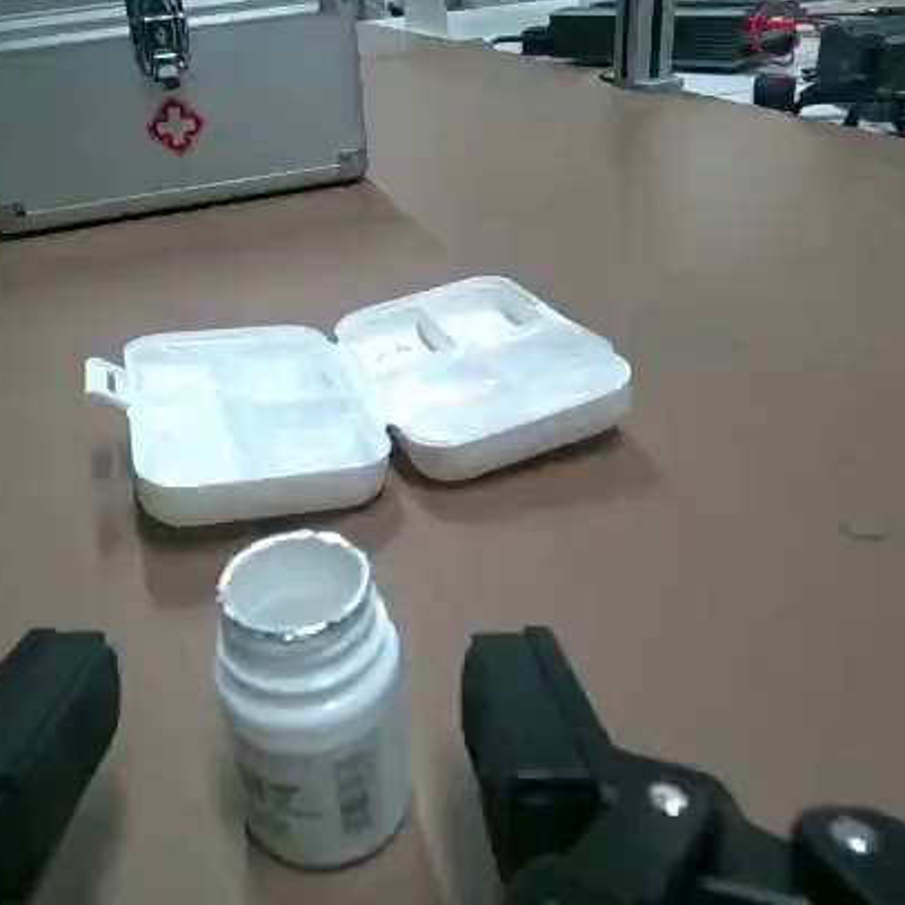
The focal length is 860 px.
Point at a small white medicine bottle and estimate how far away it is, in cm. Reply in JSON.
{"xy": [312, 730], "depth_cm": 13.8}
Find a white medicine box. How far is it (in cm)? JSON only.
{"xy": [361, 396], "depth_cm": 28.5}
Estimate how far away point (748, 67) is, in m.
0.873
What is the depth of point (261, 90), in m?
0.539
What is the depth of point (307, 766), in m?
0.140
